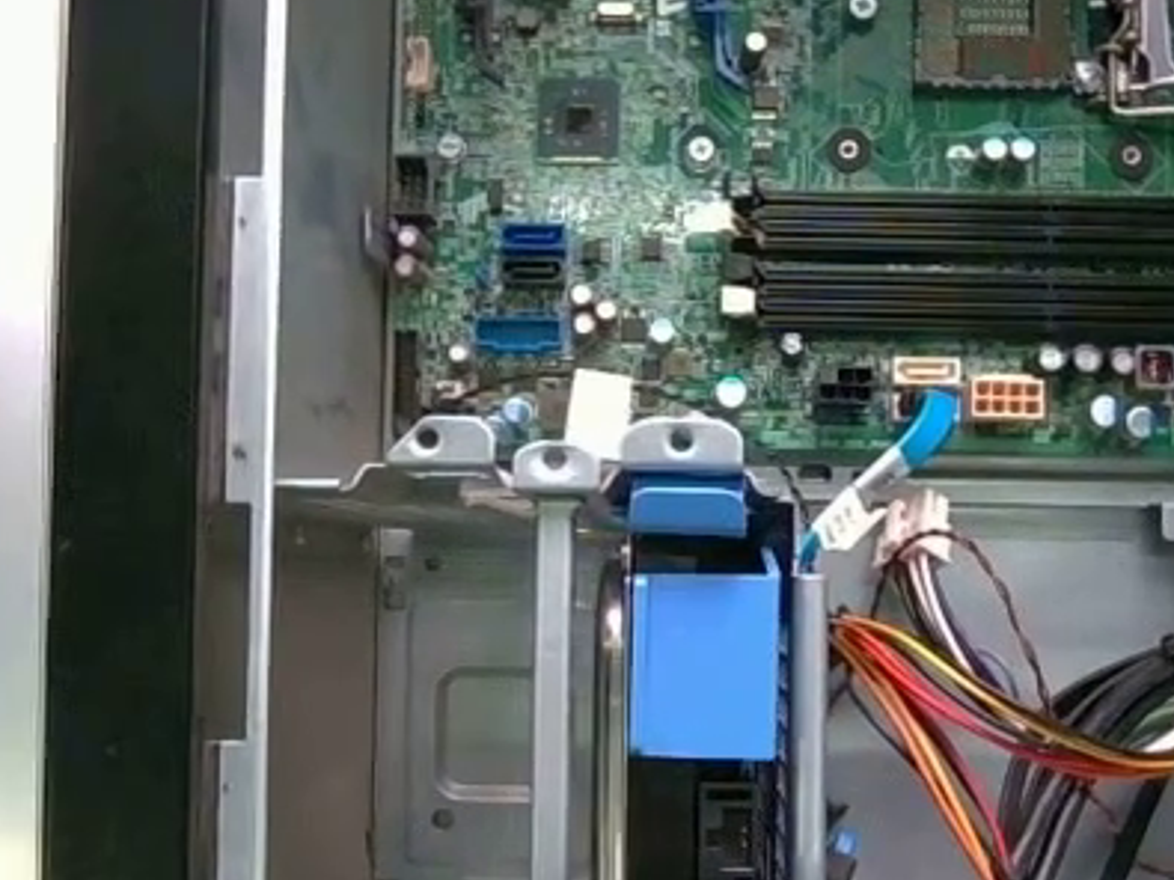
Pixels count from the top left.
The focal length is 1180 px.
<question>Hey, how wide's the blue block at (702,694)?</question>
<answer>2.1cm</answer>
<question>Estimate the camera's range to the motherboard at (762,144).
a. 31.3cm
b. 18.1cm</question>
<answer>a</answer>
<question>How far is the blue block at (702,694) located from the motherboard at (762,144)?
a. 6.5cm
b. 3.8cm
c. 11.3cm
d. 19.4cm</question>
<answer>d</answer>
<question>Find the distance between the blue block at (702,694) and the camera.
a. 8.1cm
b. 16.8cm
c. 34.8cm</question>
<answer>b</answer>
